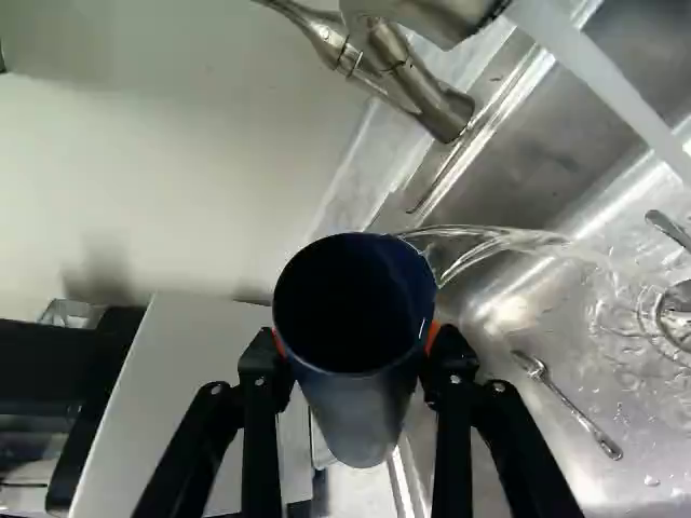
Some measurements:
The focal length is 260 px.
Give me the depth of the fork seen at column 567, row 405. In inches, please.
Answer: That's 13.1 in.
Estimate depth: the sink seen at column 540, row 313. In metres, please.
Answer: About 0.384 m.
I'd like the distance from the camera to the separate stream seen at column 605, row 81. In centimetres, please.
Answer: The depth is 10.9 cm.
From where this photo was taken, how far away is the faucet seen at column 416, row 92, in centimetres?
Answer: 25.0 cm.
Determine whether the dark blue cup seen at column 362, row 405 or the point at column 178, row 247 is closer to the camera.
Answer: That would be the dark blue cup seen at column 362, row 405.
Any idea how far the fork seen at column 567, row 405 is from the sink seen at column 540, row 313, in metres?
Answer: 0.123 m or so.
